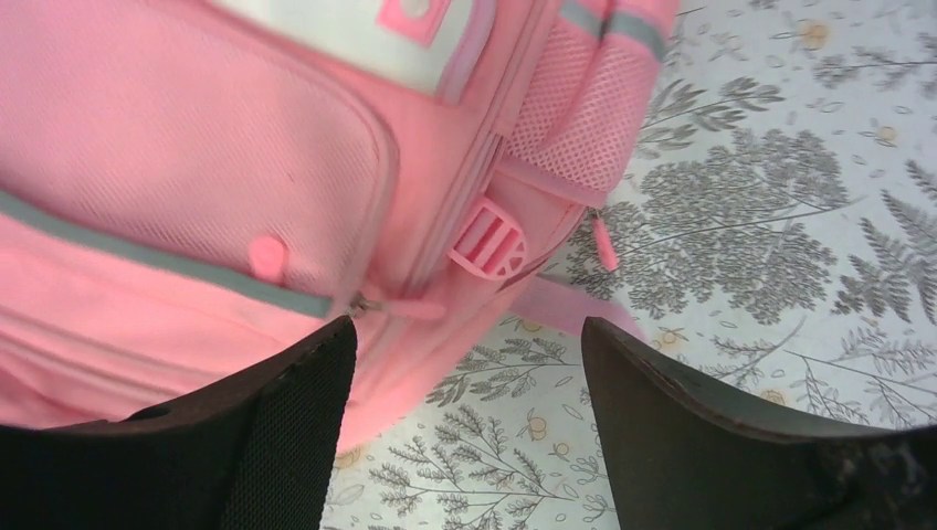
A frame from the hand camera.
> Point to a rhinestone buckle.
rhinestone buckle not visible
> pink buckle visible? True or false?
true
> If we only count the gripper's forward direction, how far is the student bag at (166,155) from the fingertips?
approximately 7.7 centimetres
